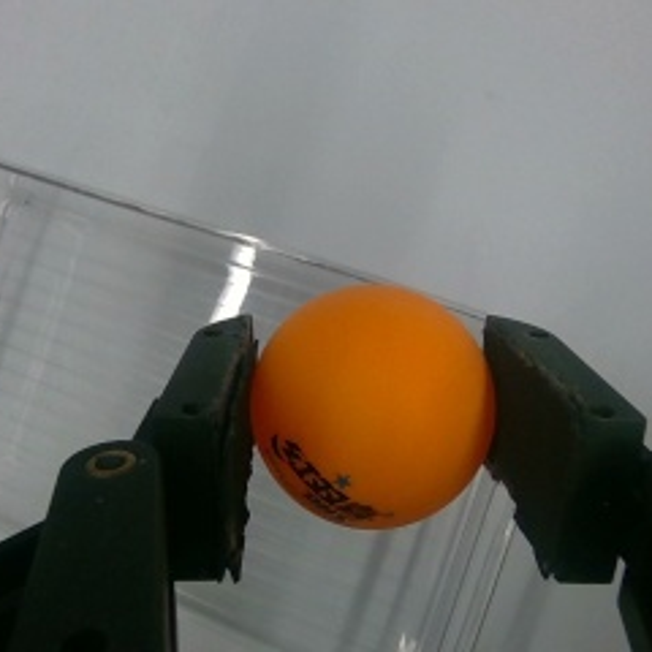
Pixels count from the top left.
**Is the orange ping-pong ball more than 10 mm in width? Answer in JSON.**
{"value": true}

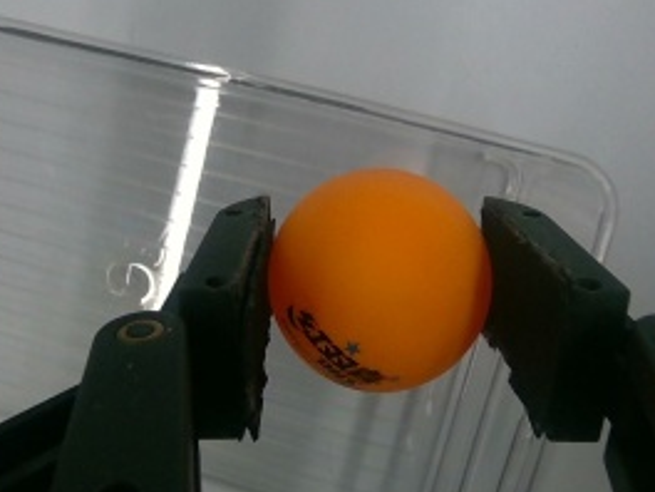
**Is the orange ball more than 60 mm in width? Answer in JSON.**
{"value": false}

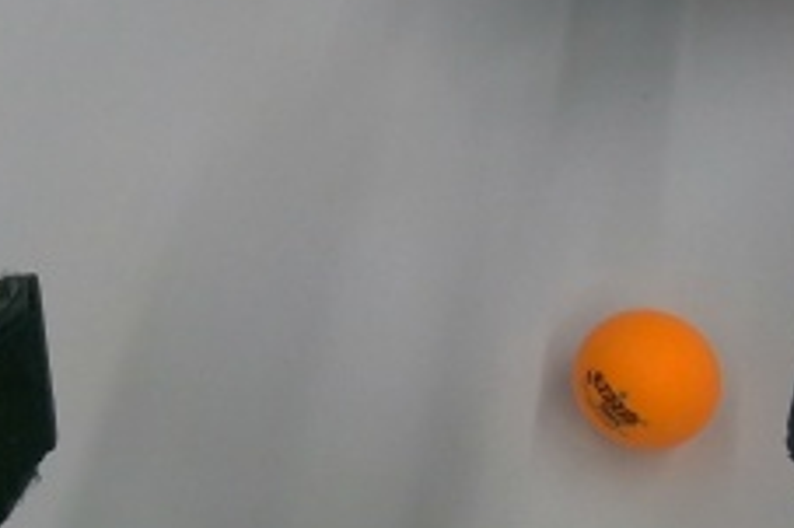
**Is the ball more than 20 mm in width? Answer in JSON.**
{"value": true}

